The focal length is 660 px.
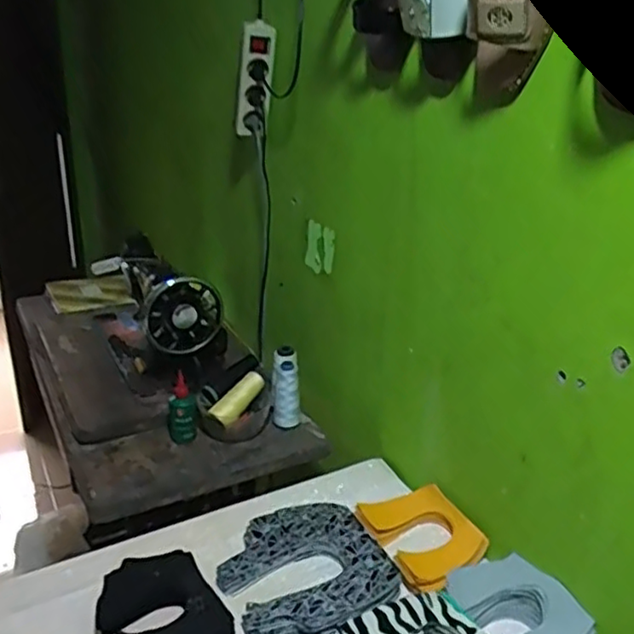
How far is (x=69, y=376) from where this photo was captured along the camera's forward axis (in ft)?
4.152

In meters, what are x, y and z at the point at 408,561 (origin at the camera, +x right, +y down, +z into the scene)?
(0.112, 0.300, 0.813)

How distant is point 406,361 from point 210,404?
34.4 centimetres

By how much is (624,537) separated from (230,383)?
63.7cm

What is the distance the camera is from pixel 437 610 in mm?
707

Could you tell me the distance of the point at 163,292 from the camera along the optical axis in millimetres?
1058

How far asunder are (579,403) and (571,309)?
95mm

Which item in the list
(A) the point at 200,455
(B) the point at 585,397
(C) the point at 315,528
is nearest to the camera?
(B) the point at 585,397

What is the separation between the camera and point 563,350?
674 millimetres

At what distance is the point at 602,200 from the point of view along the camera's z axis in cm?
59.0

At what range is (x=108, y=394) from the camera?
48.77 inches

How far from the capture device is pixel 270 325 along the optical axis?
1.290 m

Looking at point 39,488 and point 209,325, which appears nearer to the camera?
point 209,325

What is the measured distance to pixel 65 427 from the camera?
1.132 metres

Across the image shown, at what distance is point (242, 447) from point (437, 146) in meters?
0.567

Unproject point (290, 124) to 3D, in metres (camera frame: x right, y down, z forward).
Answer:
(-0.042, -0.299, 1.030)

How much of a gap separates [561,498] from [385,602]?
0.223 m

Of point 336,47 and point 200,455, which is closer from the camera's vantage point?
point 336,47

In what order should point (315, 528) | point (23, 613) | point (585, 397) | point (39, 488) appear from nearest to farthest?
1. point (585, 397)
2. point (23, 613)
3. point (315, 528)
4. point (39, 488)

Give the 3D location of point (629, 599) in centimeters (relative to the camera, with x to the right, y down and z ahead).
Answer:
(31.9, 28.9, 67.6)

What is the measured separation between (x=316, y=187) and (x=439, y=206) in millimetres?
287

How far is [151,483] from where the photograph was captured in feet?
3.206

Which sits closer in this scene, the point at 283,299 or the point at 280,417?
the point at 280,417
